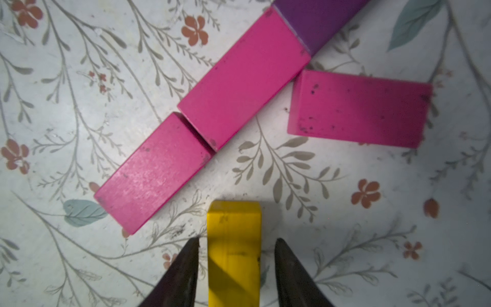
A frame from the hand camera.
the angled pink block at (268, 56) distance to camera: 7.9 centimetres.
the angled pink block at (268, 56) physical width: 2.8 centimetres.
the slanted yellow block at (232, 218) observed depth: 8.6 centimetres.
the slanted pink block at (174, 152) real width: 2.8 centimetres.
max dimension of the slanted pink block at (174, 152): 6.1 centimetres.
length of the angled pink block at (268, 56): 6.0 centimetres.
